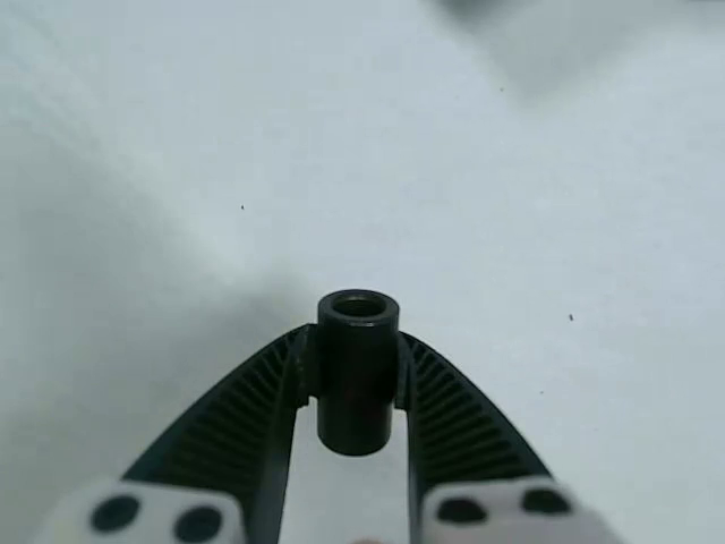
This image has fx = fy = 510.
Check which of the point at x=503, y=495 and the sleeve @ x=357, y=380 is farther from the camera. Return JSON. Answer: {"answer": "sleeve @ x=357, y=380"}
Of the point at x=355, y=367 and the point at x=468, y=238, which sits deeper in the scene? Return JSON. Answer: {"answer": "point at x=468, y=238"}
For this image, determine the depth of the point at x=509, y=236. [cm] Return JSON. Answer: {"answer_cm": 16.8}
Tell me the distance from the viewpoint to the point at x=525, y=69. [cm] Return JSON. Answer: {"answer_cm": 15.8}
